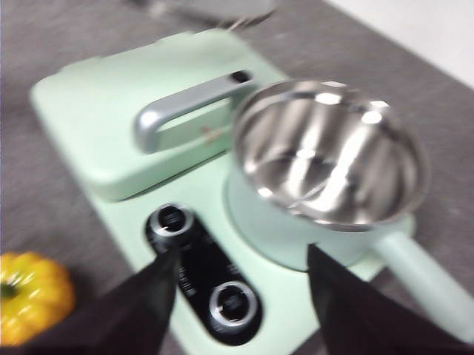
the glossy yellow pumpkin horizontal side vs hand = left
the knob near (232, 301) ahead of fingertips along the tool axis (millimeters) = 95
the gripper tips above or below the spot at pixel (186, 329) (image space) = above
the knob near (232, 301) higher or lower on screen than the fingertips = lower
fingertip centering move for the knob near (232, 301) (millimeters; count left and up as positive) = (+8, -105)
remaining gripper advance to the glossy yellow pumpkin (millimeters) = 103
